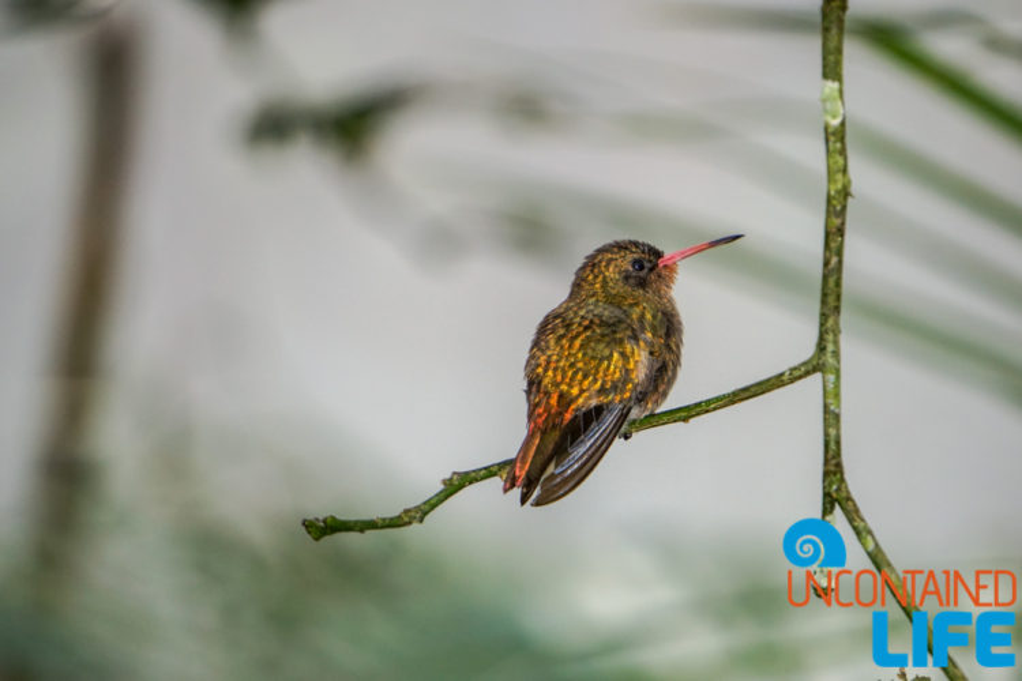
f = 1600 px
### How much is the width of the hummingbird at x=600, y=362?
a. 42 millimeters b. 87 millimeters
a

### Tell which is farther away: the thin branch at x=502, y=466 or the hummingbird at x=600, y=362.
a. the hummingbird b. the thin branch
a

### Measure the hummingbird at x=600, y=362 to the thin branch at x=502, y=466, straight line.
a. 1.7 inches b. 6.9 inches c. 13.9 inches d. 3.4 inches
d

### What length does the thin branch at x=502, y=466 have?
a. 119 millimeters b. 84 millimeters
a

